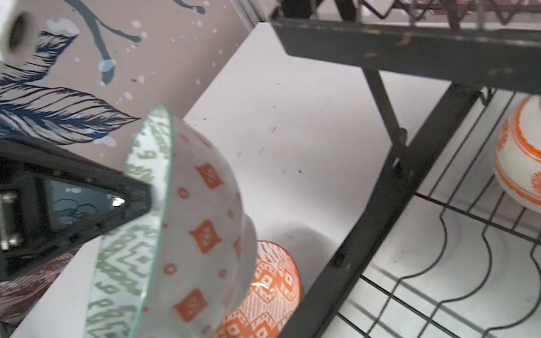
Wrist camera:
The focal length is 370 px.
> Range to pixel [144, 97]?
Close to 71.4 centimetres.
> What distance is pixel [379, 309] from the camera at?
31.7 centimetres or so.
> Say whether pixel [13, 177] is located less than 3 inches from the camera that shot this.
No
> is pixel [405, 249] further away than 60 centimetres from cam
No
